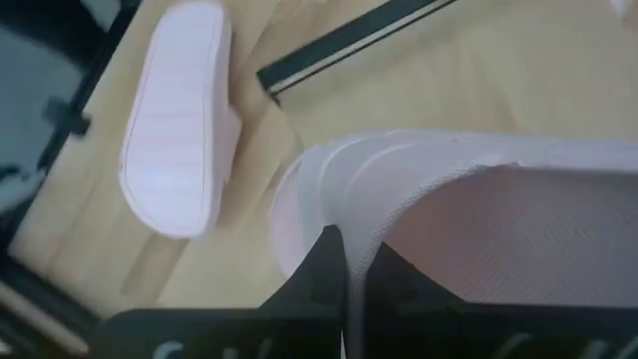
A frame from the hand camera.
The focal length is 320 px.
Check which of the surface at (397, 302) and the surface at (188, 54) is farther from the camera. surface at (188, 54)
The surface at (34, 219) is how far from the camera (m)? Number only. 0.383
Tell me whether the surface at (341, 140) is closer to the camera than the surface at (294, 151). (yes/no) yes
Estimate the distance that separates the surface at (34, 219) and the surface at (291, 106). Report lengths in m. Number only. 0.382
Find the depth of the surface at (291, 106). Report lengths in m. Number only. 0.200
What's the camera depth reading for the surface at (590, 16) (m)? Number only. 0.182
